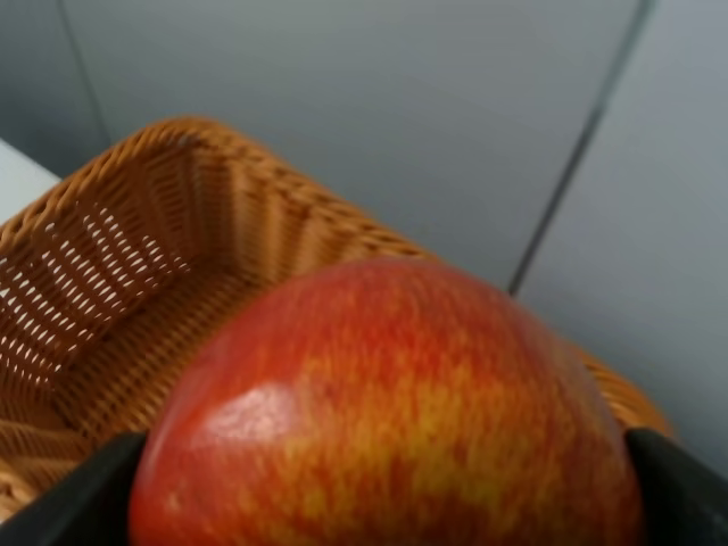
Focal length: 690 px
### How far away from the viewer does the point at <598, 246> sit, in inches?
That's 15.8 inches.

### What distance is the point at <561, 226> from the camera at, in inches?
16.1 inches, roughly.

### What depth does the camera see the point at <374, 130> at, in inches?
Looks like 17.9 inches.

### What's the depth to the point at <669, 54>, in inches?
Its depth is about 12.2 inches.

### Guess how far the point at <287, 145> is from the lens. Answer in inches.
I'd estimate 20.6 inches.

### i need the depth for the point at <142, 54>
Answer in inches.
Maybe 22.1 inches.

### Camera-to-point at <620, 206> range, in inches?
The camera is 14.8 inches from the point at <620, 206>.

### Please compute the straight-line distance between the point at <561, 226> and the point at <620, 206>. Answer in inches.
1.6 inches

